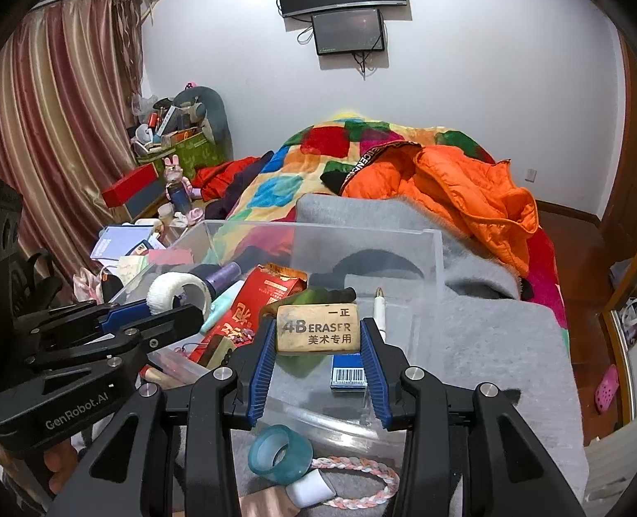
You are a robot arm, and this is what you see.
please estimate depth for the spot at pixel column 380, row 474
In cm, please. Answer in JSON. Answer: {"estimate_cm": 10.4}
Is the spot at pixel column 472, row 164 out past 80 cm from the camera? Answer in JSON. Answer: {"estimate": false}
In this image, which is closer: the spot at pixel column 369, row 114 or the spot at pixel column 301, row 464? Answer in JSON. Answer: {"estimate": "spot at pixel column 301, row 464"}
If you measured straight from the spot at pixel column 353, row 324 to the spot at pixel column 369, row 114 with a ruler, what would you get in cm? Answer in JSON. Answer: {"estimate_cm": 163.4}
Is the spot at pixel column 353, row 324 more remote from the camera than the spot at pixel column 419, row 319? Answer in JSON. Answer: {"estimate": false}
